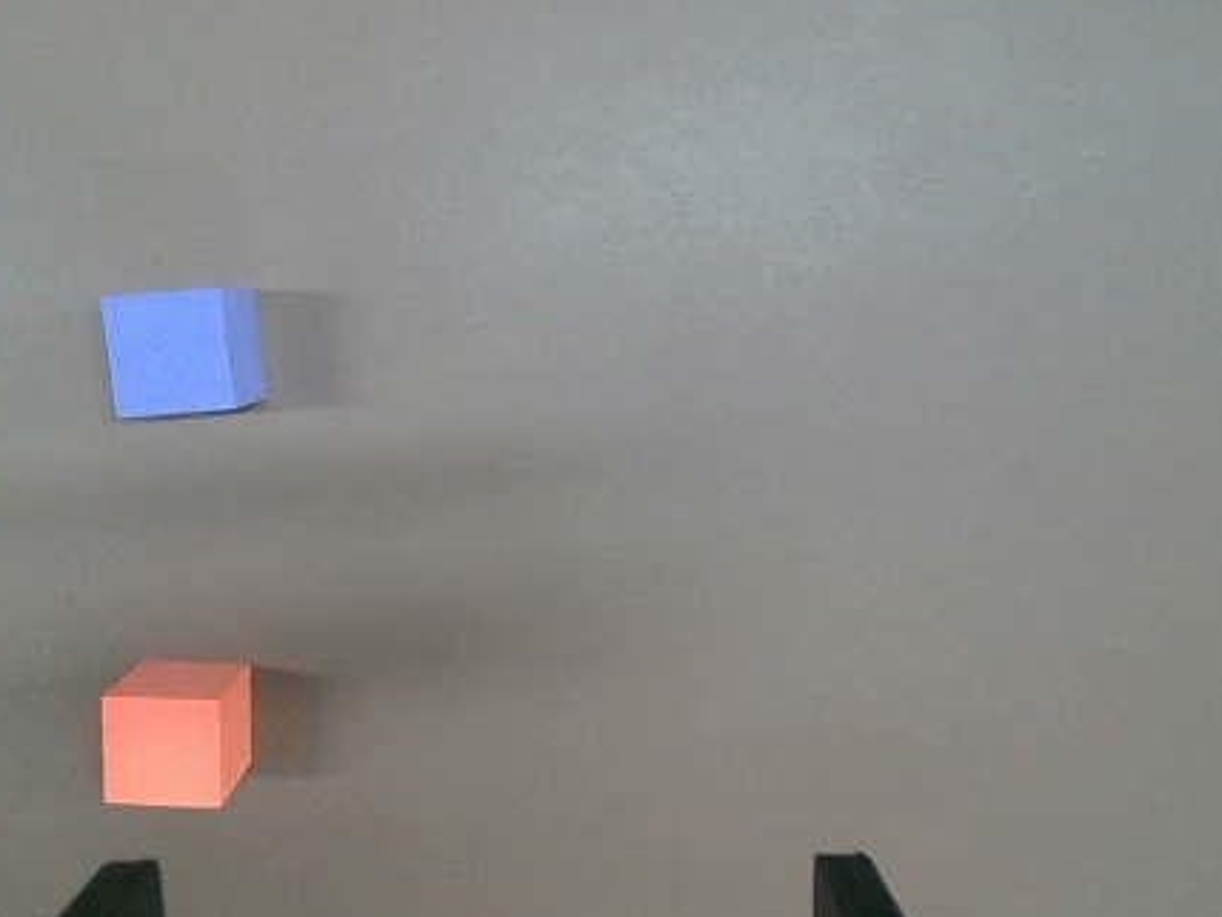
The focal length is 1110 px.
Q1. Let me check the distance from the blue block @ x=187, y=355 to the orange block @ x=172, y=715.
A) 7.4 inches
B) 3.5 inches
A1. A

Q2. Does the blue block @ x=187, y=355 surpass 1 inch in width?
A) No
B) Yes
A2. B

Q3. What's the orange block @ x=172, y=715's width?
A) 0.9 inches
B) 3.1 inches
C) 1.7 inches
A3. B

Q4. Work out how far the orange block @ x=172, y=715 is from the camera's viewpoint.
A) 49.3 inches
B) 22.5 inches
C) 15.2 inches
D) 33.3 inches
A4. B

